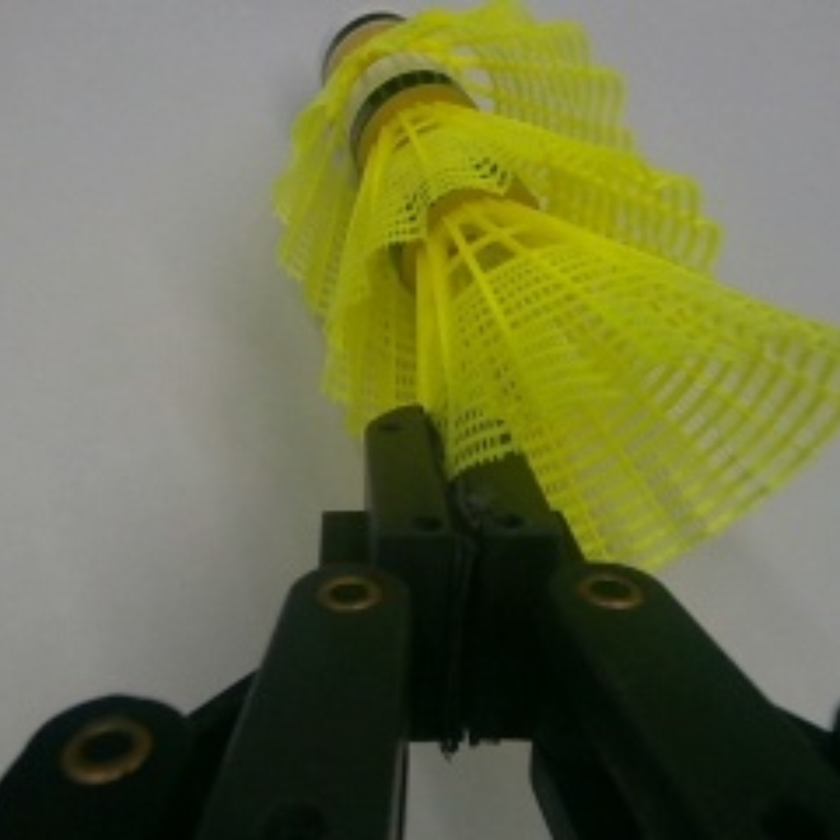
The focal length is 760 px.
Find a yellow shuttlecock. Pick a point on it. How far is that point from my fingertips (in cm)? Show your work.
Where the fingertips would meet: at (426, 464), depth ≈ 11.2 cm
Yellow shuttlecock: at (498, 253), depth ≈ 10.5 cm
Ahead = object depth - fingertip depth = 10.5 - 11.2 = -0.7 cm
Right of the fingertips ≈ 1.0 cm
Down from the fingertips ≈ -3.0 cm
Distance = √(ahead² + right² + down²) = √((-0.7)² + 1.0² + (-3.0)²) = 3.2 cm
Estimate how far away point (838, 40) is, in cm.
25.7
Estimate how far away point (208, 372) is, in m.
0.143
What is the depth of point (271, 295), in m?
0.155
